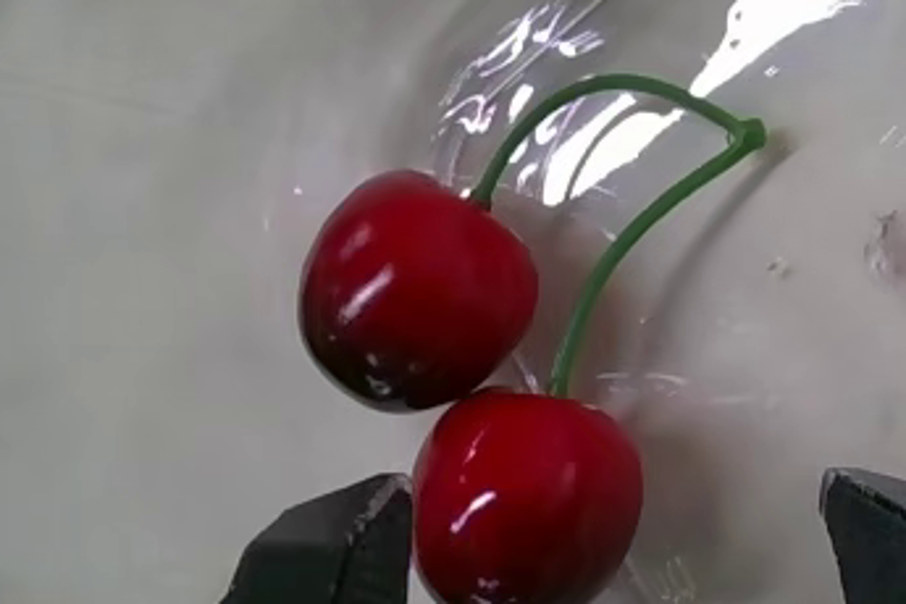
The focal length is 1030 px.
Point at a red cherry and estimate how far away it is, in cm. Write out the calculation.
Pixel: (418, 287)
Edges: (330, 374), (489, 215)
Size in pixels = √((489 - 330)² + (374 - 215)²) = 225 px
Real size ≈ 2.7 cm
Distance = focal length × real size / size in pixels = 1030 × 2.7 / 225 = 12.4 cm
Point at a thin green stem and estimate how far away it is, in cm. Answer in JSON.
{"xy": [752, 132], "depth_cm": 12.2}
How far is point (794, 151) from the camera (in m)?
0.119
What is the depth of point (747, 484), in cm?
12.6
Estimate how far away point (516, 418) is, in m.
0.115
